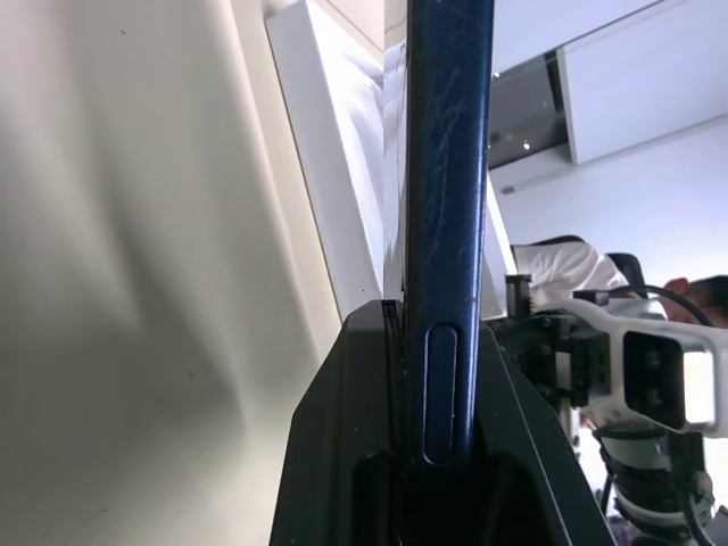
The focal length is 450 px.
<question>How far away from the viewer does point (74, 54) sit? Reply in plain English.</question>
<answer>Close to 4 inches.</answer>
<question>How far away from the viewer does point (60, 101) sit? Reply in plain English.</question>
<answer>Close to 4 inches.</answer>
<question>How far away from the viewer does point (126, 176) sit? Reply in plain English.</question>
<answer>Close to 5 inches.</answer>
<question>How far away from the viewer does point (43, 171) sit? Reply in plain English.</question>
<answer>Close to 4 inches.</answer>
<question>How far away from the viewer does point (121, 259) sit? Reply in plain English.</question>
<answer>Close to 4 inches.</answer>
<question>How far away from the viewer does point (264, 120) sit? Reply in plain English.</question>
<answer>Close to 7 inches.</answer>
<question>How far off is point (319, 305) from whoever took this picture? Reply in plain English.</question>
<answer>8 inches, roughly.</answer>
